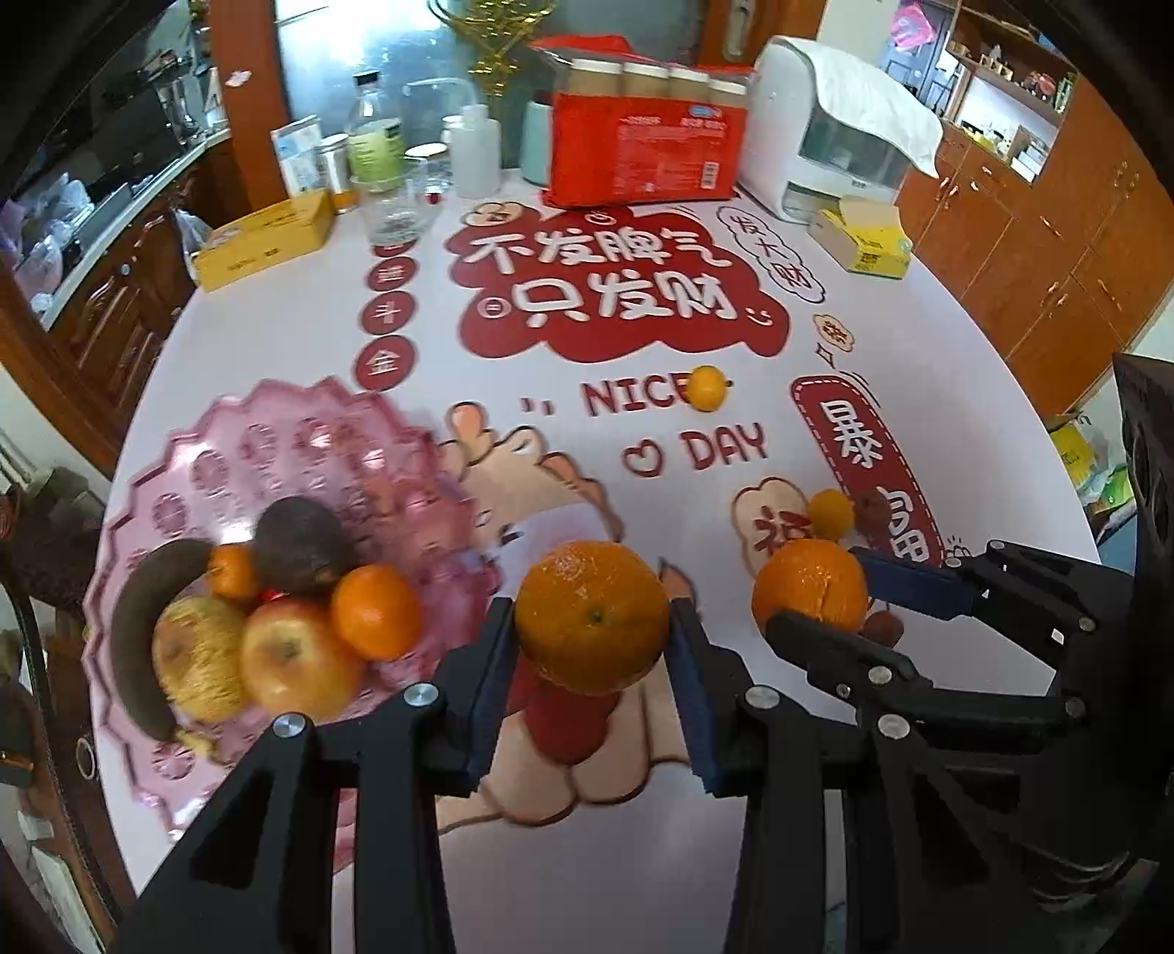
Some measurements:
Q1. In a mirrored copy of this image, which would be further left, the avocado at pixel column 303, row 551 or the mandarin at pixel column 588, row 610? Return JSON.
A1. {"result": "the mandarin"}

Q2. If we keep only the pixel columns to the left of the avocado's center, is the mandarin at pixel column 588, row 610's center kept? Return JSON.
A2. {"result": "no"}

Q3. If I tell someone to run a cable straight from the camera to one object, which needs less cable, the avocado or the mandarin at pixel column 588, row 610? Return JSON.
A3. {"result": "the mandarin"}

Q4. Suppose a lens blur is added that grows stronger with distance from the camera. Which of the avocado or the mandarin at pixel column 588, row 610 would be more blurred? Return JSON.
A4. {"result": "the avocado"}

